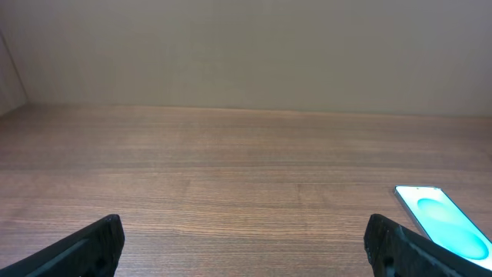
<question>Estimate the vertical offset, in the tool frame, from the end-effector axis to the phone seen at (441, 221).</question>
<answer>down 0.163 meters</answer>
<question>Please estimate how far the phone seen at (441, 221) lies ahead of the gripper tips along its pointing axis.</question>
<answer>0.168 meters</answer>
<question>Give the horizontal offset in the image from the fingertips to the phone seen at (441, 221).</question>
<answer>right 0.251 meters</answer>
